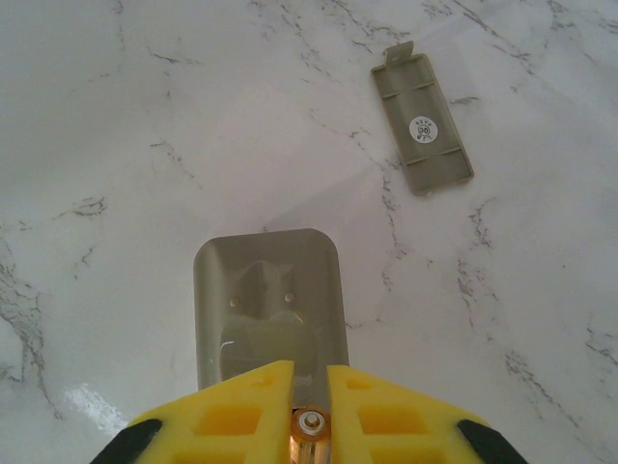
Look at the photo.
From this photo, how wide is the flat grey-tan battery cover @ 425,121? Report lengths in inches.
=> I'd say 0.9 inches.
Which object has the greater depth, the copper-tipped cylindrical battery @ 311,425 or the white plastic remote control @ 268,300?
=> The white plastic remote control is deeper.
how long is the flat grey-tan battery cover @ 425,121 actually, not in the image
Report lengths in inches.
=> Maybe 2.3 inches.
